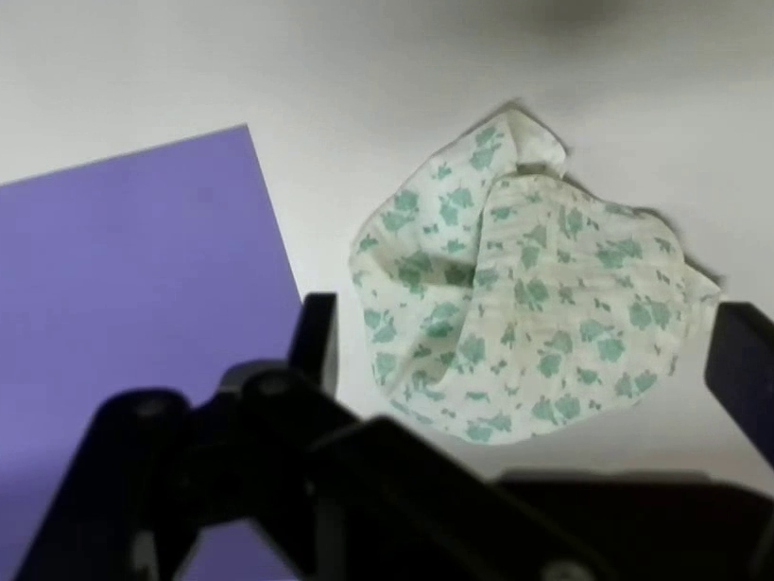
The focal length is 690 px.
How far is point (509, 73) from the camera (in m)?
0.39
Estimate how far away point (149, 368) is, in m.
0.40
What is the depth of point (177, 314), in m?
0.40
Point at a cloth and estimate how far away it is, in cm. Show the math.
Pixel: (534, 295)
Opposite edges: (400, 187), (620, 407)
Size in the image = sqrt((620 - 400)**2 + (407 - 187)**2) = 311 px
Real size ~ 17.2 cm
Depth = focal length * real size / size in the image = 690 * 17.2 / 311 = 38.2 cm
